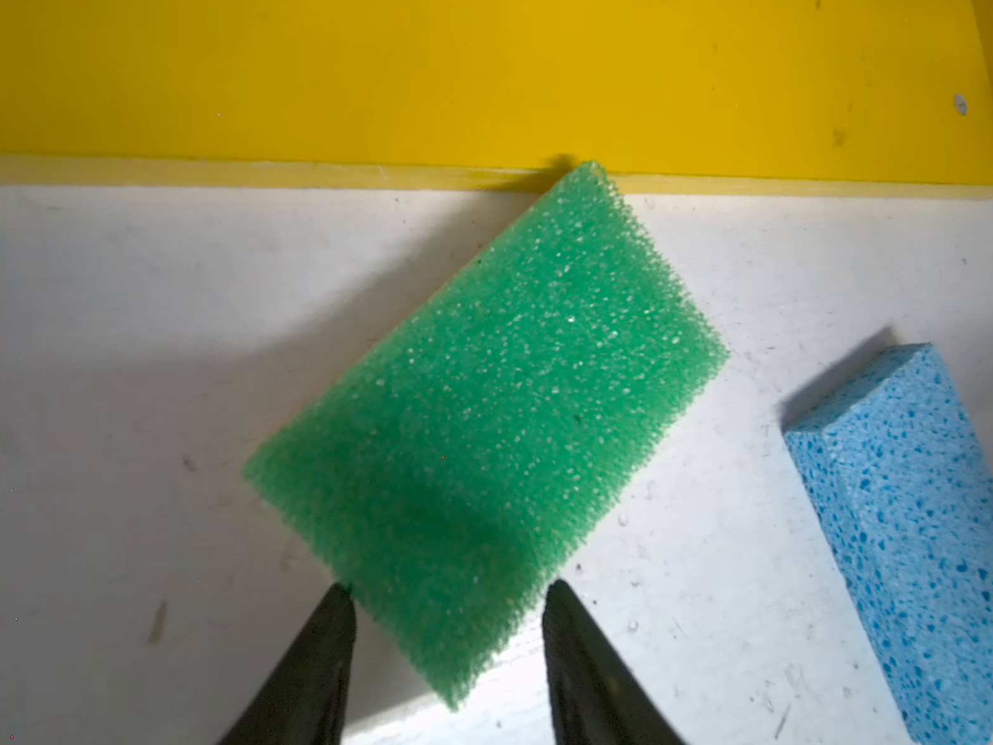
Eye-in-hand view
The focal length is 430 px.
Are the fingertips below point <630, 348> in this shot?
Yes.
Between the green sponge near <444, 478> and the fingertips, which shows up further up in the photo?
The green sponge near <444, 478>.
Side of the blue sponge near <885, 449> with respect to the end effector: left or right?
Right.
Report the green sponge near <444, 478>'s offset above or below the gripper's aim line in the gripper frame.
Up 2.3 centimetres.
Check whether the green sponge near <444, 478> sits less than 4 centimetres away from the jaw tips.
Yes.
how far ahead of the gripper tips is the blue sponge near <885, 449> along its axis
5.7 centimetres.
